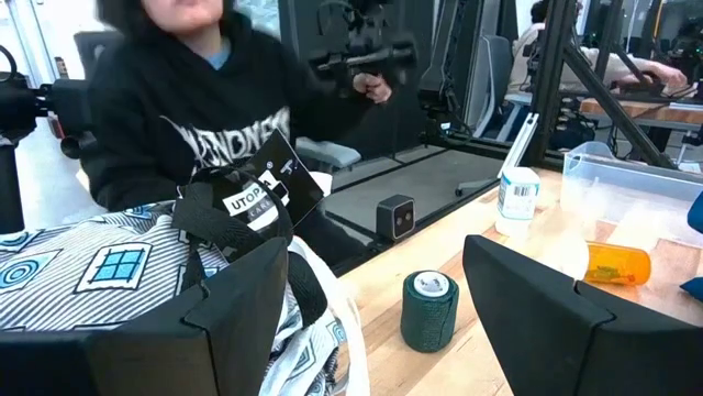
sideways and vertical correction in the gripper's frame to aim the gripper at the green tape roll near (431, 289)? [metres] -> 0.055 right / 0.117 down
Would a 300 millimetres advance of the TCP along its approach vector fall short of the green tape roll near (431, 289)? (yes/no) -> no
